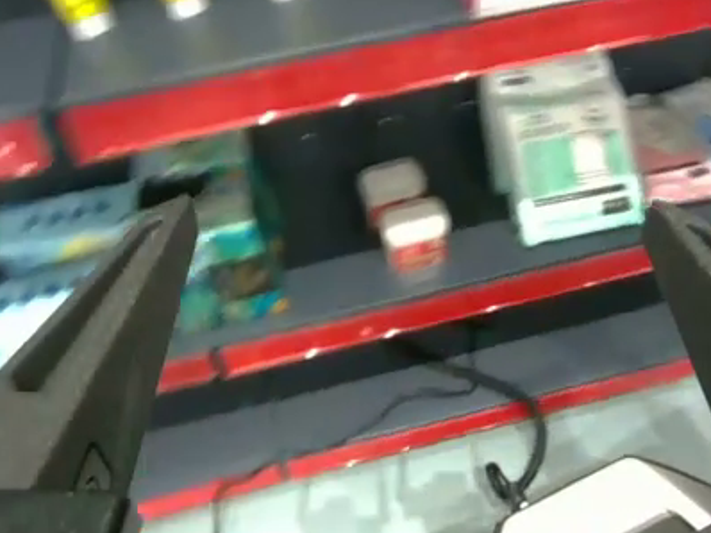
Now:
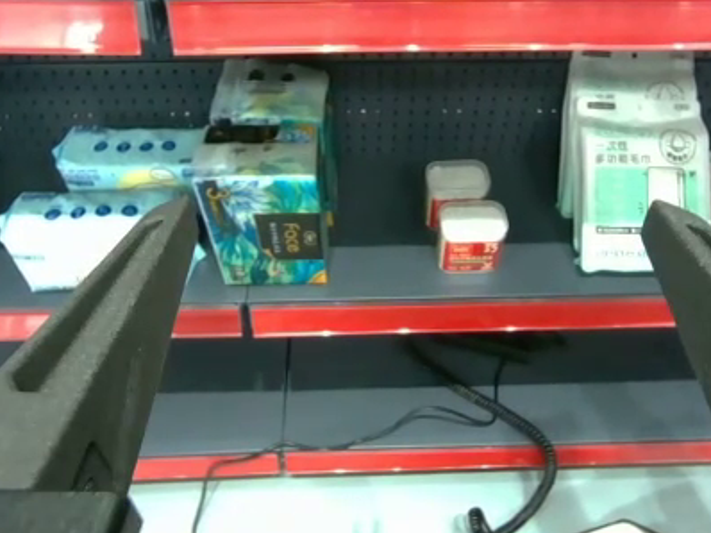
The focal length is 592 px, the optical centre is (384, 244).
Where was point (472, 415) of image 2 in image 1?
[452, 388]
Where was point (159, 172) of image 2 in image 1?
[99, 236]
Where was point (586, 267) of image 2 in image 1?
[530, 241]
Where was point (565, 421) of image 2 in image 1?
[542, 372]
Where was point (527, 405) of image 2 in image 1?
[504, 365]
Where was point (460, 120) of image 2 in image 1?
[384, 116]
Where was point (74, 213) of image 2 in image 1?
[24, 297]
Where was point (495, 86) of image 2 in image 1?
hidden
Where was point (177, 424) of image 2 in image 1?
[175, 459]
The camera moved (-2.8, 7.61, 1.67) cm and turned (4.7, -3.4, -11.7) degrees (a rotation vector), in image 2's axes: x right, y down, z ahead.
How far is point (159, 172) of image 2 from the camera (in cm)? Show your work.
In image 1: (99, 236)
Lens distortion: small
Corrected for the turn = (99, 236) rotated by (-4.7, 3.4, 11.7) degrees = (144, 231)
Parallax in y = 231 - 172 = 59 px
Pixels from centre = 231 - 244 = -13 px
Depth = (focal length · move down - pixels from centre · move ahead) / parallax = (592 · 7.61 - (-13) · 1.67) / 59 = (4505.12 - (-21.71)) / 59 = 4526.83 / 59 = 76.7 cm
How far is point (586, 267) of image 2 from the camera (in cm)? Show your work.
In image 1: (530, 241)
Lens distortion: small
Corrected for the turn = (530, 241) rotated by (-4.7, 3.4, 11.7) degrees = (561, 324)
Parallax in y = 324 - 267 = 57 px
Pixels from centre = 324 - 244 = 80 px
Depth = (focal length · move down - pixels from centre · move ahead) / parallax = (592 · 7.61 - 80 · 1.67) / 57 = (4505.12 - 133.6) / 57 = 4371.52 / 57 = 76.7 cm
